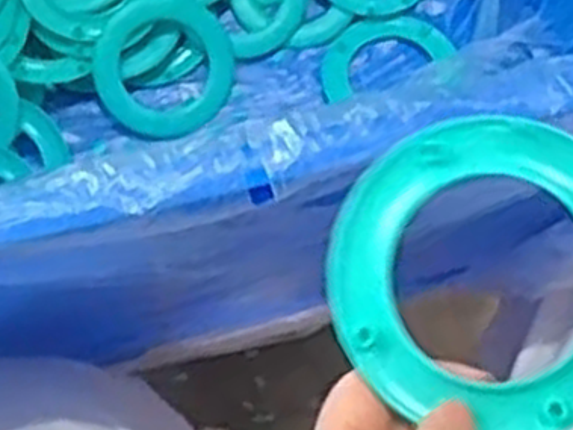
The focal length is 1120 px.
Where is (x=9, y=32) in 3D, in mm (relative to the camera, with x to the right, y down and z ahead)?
(-208, -137, 835)

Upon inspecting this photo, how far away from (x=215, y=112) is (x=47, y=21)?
143 millimetres

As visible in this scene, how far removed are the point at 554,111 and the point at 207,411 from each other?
0.713 m

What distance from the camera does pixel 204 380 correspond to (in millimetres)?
1109

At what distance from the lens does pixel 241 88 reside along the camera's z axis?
2.834 feet

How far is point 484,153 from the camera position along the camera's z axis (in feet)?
1.248

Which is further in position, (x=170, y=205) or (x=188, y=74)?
(x=188, y=74)

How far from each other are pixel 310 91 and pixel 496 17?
15.2cm

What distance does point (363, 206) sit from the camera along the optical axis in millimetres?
390

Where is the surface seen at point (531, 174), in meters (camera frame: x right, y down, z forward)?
(0.082, -0.014, 0.377)

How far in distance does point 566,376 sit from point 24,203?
217 mm

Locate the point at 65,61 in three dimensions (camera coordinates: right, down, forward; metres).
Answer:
(-0.167, -0.116, 0.843)

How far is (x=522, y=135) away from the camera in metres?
0.376

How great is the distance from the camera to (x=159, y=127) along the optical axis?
845 millimetres

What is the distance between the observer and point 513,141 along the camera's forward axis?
37.7 cm

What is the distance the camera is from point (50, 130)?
2.717 feet

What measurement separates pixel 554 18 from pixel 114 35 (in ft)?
1.064

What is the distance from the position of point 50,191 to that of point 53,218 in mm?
12

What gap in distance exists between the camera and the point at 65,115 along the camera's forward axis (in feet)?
2.816
